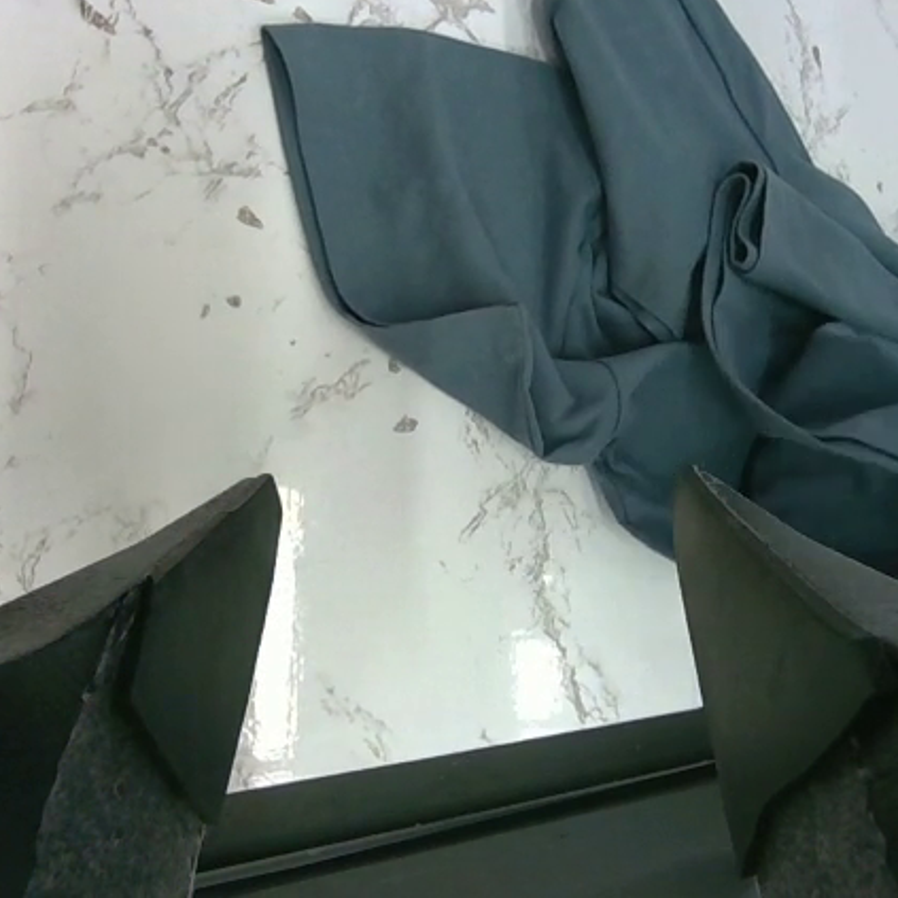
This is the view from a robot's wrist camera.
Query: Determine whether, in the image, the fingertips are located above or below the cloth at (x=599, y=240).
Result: below
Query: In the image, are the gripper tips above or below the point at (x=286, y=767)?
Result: above
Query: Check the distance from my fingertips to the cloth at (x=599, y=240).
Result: 26.7 cm
